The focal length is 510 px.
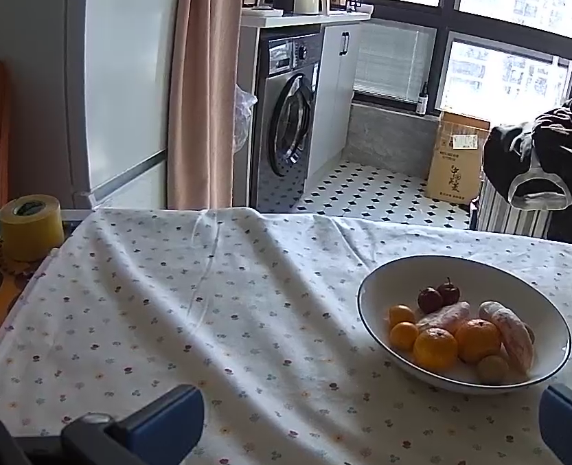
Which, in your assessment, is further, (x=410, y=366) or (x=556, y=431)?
(x=410, y=366)

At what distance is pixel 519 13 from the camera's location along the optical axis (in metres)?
2.454

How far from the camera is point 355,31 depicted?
2.646 meters

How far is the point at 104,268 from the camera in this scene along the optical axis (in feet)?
1.748

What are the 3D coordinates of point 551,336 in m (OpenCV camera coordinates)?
(0.253, 0.099, 0.435)

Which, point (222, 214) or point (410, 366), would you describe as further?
point (222, 214)

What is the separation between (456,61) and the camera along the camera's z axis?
8.980 feet

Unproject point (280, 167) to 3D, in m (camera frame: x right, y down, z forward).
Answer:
(-0.026, -0.267, 2.087)

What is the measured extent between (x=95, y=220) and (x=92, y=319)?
0.661ft

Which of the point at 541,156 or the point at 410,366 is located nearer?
the point at 410,366

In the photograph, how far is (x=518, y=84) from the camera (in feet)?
8.684

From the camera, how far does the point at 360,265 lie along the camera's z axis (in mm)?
582

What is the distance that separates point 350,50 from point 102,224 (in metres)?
2.297

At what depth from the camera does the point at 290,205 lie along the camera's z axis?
2338 millimetres

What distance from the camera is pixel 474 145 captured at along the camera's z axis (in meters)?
2.472

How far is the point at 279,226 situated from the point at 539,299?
32.3 centimetres

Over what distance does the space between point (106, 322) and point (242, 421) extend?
175 millimetres
